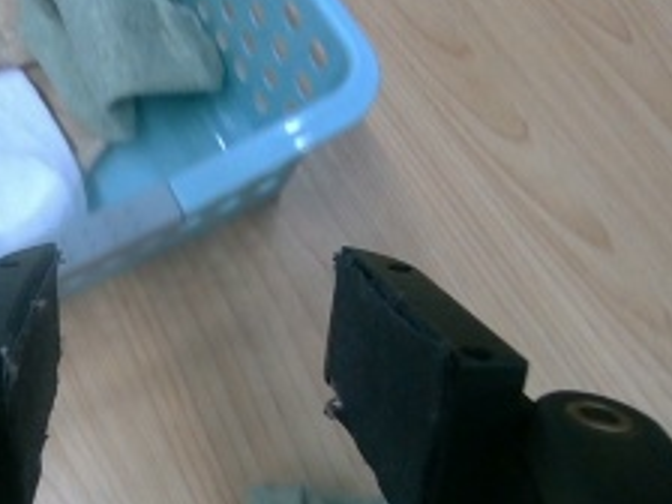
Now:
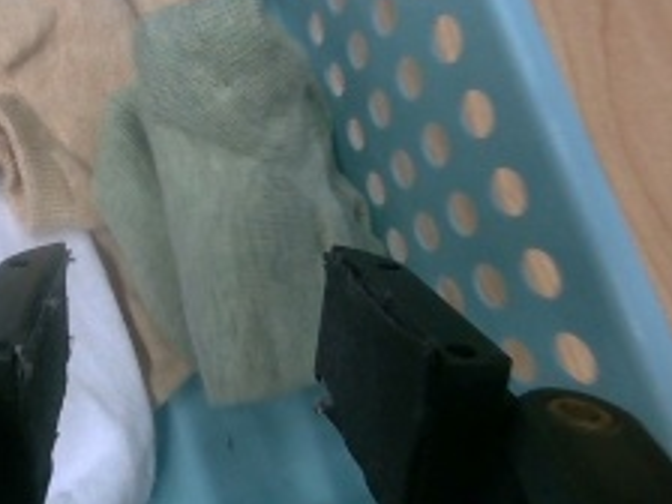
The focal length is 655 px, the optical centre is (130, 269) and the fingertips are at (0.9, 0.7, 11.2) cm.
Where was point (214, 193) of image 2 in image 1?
out of view
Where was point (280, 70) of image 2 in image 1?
out of view
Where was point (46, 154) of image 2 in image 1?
out of view
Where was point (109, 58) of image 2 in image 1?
out of view
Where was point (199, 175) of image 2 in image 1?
out of view
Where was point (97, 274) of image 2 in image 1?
[31, 93]
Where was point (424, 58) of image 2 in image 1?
out of view
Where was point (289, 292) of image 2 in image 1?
[139, 38]
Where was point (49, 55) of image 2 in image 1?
out of view
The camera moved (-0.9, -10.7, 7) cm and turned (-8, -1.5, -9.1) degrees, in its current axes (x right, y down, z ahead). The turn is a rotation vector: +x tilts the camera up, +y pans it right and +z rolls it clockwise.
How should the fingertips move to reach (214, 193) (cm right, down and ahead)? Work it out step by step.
In image 1: out of view, so can't triangulate
Depth by eye ~ 13.1 cm
Right of the camera = (x - centre x) * depth / focal length = (214 - 130) * 13.1 / 655 = 1.7 cm
Down from the camera = (y - centre y) * depth / focal length = (193 - 269) * 13.1 / 655 = -1.5 cm
Offset = (right, down, depth) - fingertips = (1.7, -1.5, 13.1) - (0.9, 0.7, 11.2) = (0.8, -2.2, 1.9) cm
Between the fingers? no
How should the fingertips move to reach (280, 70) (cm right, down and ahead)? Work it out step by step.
In image 1: out of view, so can't triangulate
Depth by eye ~ 12.6 cm
Right of the camera = (x - centre x) * depth / focal length = (280 - 130) * 12.6 / 655 = 2.9 cm
Down from the camera = (y - centre y) * depth / focal length = (70 - 269) * 12.6 / 655 = -3.8 cm
Offset = (right, down, depth) - fingertips = (2.9, -3.8, 12.6) - (0.9, 0.7, 11.2) = (2.0, -4.5, 1.4) cm
Between the fingers? no
